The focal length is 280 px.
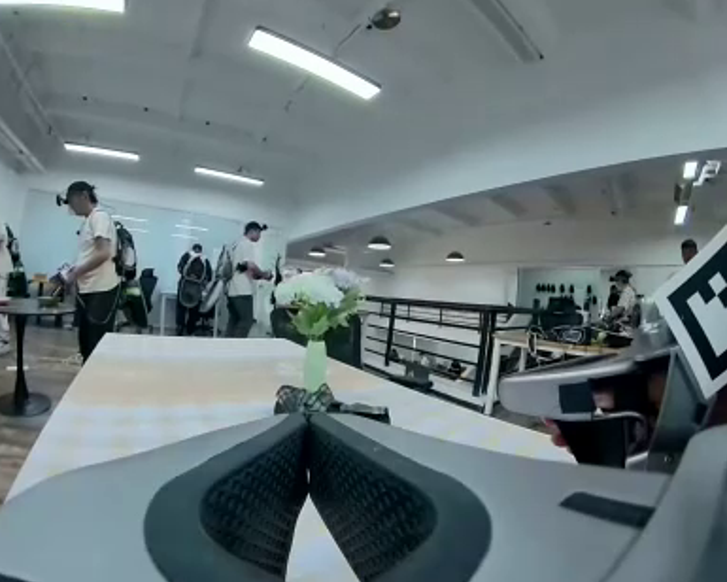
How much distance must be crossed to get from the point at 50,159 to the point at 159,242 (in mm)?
3146

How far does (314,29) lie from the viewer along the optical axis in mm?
2531

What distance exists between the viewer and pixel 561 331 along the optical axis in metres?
2.443

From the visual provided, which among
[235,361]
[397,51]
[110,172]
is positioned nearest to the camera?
[235,361]

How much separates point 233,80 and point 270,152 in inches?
87.29

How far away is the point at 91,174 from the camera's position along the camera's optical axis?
3.986 m

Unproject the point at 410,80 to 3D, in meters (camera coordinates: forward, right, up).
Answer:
(3.358, 0.740, 2.802)

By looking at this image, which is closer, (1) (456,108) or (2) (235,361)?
(2) (235,361)

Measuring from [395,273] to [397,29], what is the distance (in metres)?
5.342

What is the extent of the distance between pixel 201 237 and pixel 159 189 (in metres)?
1.409

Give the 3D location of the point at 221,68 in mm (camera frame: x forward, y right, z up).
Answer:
(3071, -1874, 3188)

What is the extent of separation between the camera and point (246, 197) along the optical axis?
19.889 feet

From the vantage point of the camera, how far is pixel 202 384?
2.107 feet

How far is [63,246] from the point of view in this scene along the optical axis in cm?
371.9

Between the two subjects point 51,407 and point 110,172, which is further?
point 110,172

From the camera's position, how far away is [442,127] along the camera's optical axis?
3719 millimetres

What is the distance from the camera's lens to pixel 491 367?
10.256 feet
